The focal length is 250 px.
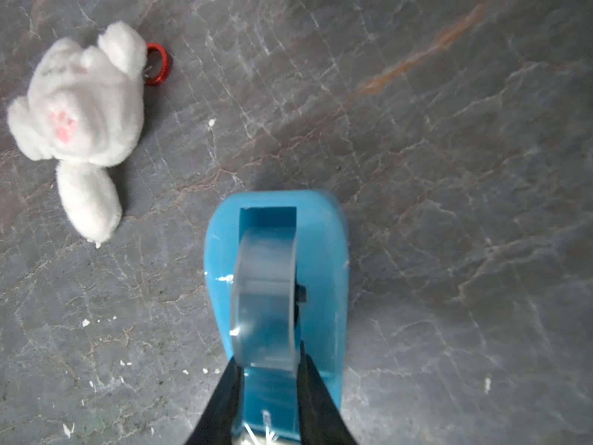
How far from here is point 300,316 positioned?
8.9cm

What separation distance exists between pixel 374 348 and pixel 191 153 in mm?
135

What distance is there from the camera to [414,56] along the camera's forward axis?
11.7 centimetres

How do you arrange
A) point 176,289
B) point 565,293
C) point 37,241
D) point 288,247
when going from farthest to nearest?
1. point 37,241
2. point 176,289
3. point 565,293
4. point 288,247

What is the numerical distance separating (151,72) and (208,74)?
0.124ft

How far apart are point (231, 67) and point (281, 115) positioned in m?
0.039

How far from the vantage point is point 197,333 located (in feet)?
0.457

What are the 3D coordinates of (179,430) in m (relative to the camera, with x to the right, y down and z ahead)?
(-0.070, 0.115, 0.142)

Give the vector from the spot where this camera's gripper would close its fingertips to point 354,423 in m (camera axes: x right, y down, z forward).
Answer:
(0.035, 0.040, 0.029)

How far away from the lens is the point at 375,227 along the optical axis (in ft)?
0.397

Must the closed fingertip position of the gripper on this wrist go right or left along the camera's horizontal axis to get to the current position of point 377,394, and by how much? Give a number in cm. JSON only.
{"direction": "right", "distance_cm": 4.5}

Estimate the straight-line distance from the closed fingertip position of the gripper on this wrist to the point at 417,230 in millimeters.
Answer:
81

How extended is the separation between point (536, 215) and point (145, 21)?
22.2 cm

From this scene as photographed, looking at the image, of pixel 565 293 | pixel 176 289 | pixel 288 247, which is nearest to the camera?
pixel 288 247

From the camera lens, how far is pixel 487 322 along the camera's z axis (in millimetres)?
113

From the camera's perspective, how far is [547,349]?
0.359 ft

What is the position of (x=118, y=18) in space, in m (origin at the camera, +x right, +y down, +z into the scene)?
(-0.112, -0.120, 0.148)

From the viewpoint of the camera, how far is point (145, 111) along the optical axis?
5.69 inches

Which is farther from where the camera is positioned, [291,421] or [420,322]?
[420,322]

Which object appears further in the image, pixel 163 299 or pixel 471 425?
pixel 163 299

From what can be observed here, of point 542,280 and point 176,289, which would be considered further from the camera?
point 176,289

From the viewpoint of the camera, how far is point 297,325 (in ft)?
0.280

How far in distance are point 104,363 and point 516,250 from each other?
0.763ft

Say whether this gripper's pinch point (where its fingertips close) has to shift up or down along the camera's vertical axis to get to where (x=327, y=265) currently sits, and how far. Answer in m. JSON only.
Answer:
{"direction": "up", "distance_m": 0.037}

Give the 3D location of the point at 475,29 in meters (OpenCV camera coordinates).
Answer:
(0.075, -0.077, 0.113)

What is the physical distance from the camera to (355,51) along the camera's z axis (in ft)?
0.400

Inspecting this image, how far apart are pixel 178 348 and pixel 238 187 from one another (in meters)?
0.096
